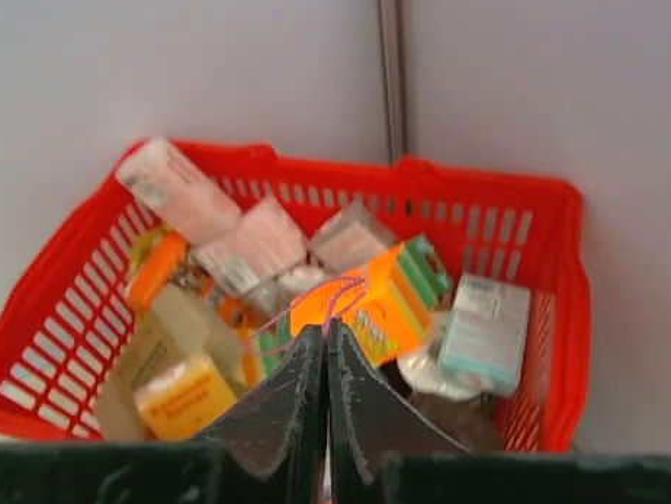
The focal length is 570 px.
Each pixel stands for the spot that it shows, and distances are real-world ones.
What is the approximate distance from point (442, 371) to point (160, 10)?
0.413m

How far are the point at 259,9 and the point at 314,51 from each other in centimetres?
7.8

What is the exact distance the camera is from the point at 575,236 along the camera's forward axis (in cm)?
44.0

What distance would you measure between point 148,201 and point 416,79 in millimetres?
321

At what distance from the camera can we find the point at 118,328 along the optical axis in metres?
0.586

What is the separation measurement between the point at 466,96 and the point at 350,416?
0.518 meters

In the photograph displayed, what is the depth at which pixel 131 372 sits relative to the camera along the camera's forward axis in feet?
1.745

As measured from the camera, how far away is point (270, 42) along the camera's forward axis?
58.3cm

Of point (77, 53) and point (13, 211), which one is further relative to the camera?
point (13, 211)

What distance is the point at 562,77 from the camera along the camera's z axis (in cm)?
42.0

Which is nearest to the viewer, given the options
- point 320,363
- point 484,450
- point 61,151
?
point 320,363

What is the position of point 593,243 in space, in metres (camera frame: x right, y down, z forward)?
(0.210, -0.007, 0.460)

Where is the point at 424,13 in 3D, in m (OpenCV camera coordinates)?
(0.089, -0.237, 0.566)

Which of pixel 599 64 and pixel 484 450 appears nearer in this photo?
pixel 599 64

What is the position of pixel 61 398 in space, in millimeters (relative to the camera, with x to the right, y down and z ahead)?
(-261, 140, 540)

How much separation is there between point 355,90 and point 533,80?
25.7cm

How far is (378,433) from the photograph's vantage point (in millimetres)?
79

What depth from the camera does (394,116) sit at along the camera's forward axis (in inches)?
27.26

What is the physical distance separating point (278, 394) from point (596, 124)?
386 millimetres

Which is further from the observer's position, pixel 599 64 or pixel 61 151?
pixel 61 151

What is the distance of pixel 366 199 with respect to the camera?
1.820 ft

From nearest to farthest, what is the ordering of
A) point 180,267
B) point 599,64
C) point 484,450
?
1. point 599,64
2. point 484,450
3. point 180,267

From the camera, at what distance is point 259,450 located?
7.1 cm
